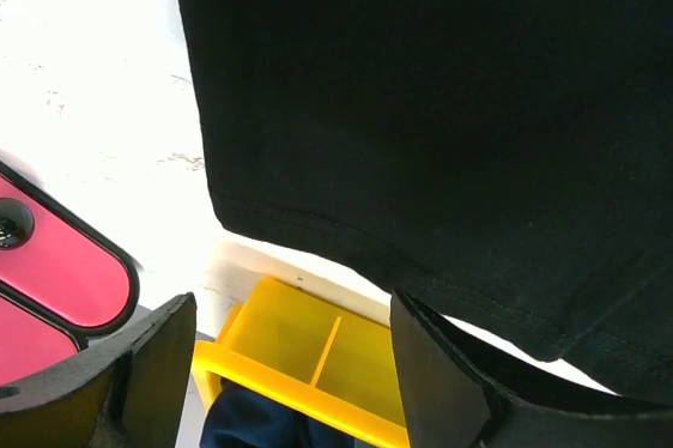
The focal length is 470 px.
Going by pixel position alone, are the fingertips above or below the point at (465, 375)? Above
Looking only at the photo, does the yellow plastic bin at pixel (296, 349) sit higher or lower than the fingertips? Lower
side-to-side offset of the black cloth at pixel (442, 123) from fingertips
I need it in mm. Right by 42 millimetres
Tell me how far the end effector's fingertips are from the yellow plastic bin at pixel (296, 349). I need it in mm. Roughly 98 millimetres
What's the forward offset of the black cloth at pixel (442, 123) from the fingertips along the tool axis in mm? Roughly 27 millimetres
